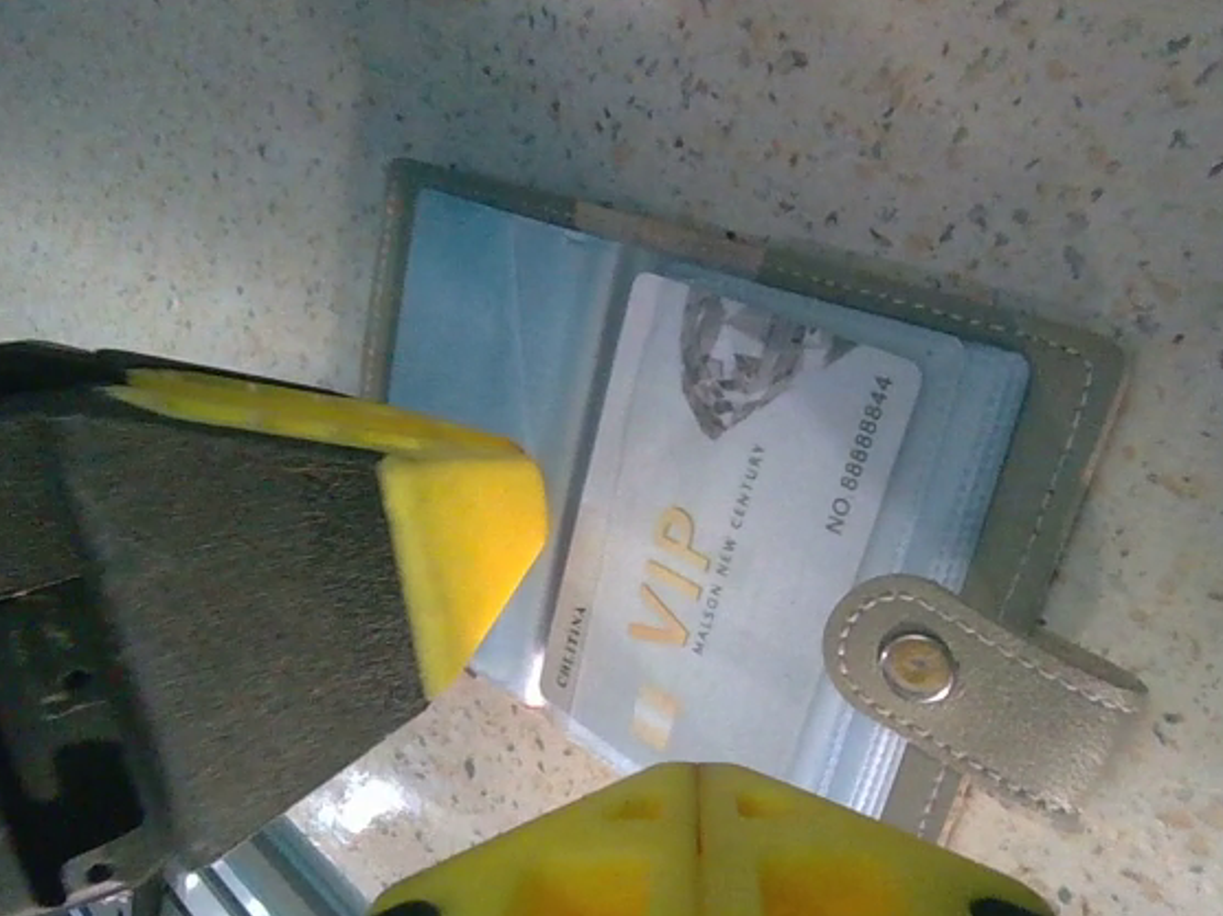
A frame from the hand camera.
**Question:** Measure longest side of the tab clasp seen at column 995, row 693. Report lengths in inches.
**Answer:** About 1.6 inches.

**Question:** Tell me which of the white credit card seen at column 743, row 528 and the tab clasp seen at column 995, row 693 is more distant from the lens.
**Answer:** That would be the white credit card.

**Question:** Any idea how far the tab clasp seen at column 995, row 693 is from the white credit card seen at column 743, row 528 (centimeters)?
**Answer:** It comes to 4.8 centimeters.

